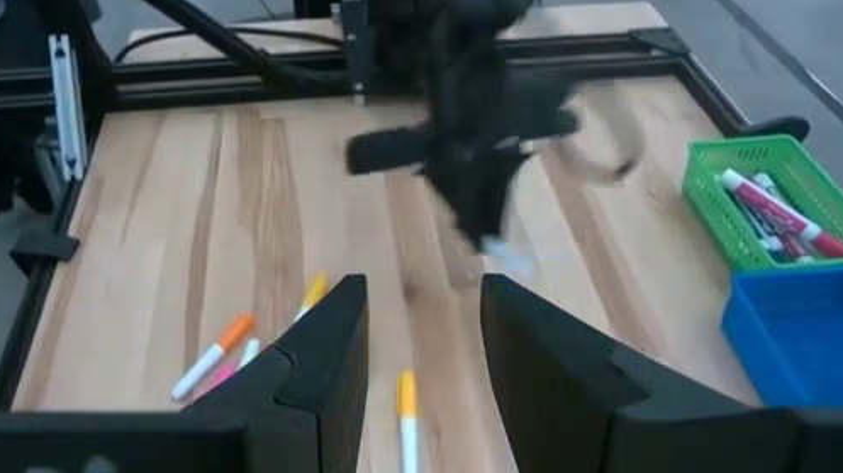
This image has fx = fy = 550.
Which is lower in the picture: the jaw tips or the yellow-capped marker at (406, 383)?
In the picture, the yellow-capped marker at (406, 383) appears lower than the jaw tips.
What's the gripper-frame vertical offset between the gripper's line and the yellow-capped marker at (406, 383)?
In the wrist view, the vertical jog that puts the tool tip in line with the yellow-capped marker at (406, 383) is 9.2 inches down.
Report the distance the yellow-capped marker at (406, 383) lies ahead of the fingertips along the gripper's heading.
The forward offset of the yellow-capped marker at (406, 383) from the gripper's fingertips along the tool axis is 10.2 inches.
